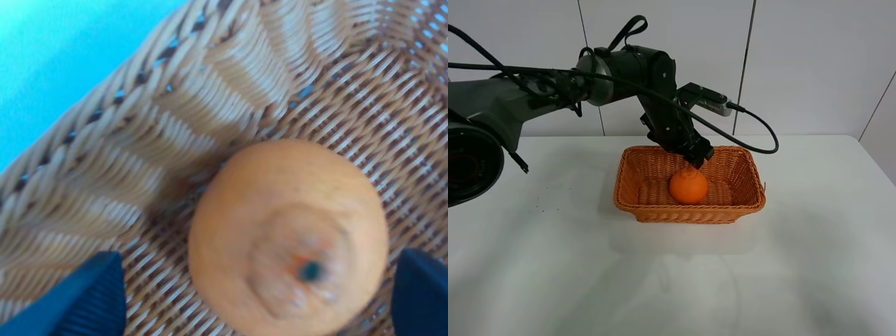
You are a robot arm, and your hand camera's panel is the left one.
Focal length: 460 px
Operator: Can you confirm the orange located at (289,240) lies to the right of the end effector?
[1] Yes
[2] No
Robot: [1]
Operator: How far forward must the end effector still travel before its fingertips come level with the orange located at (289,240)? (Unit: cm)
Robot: 2.8 cm
